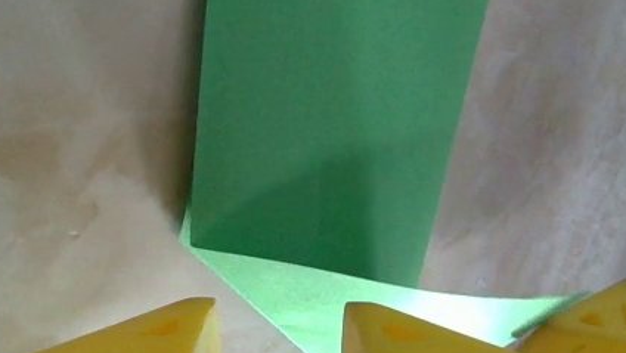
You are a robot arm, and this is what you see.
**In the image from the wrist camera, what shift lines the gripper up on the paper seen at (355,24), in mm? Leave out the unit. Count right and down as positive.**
[+15, -36]

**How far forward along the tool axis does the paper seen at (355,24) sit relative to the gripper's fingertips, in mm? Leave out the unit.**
49

